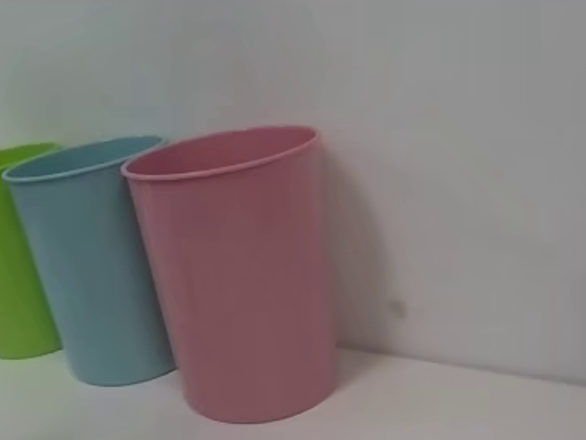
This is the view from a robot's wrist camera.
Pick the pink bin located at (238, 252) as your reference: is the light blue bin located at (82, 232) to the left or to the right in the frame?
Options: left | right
left
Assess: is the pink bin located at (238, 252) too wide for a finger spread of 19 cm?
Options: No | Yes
No
